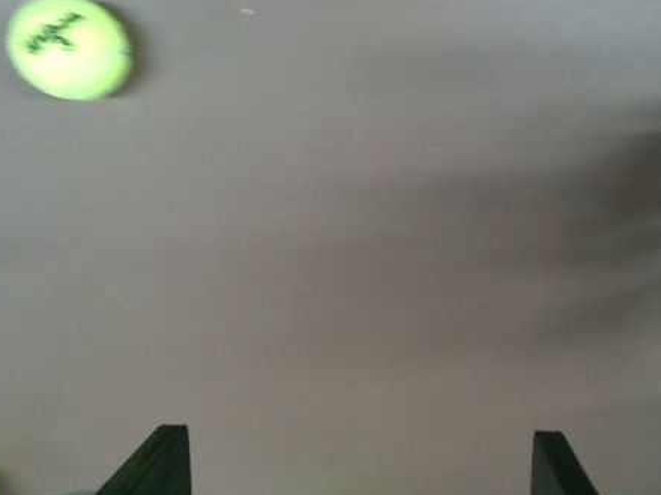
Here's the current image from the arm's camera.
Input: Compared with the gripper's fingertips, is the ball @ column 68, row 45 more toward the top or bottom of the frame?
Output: The ball @ column 68, row 45 is nearer the top of the frame than the gripper's fingertips.
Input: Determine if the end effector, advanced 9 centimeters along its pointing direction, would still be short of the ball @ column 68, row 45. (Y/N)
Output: Y
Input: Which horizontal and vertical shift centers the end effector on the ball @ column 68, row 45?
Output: Move 20.3 centimeters to the left and 17.1 centimeters up.
